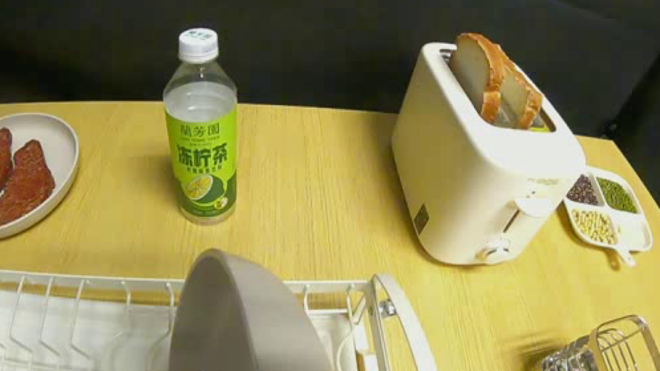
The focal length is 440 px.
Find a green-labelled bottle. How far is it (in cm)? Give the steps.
Pixel: (201, 129)
Endpoints: (166, 124), (237, 124)
Span in pixels = 237 - 166 = 71 px
True span: about 5.8 cm
Distance = focal length * true span / span in pixels = 440 * 5.8 / 71 = 35.9 cm
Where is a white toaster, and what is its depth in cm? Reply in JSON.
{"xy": [480, 169], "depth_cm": 33.6}
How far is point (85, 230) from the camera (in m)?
0.396
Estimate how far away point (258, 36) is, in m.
0.542
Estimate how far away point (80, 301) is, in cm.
33.3
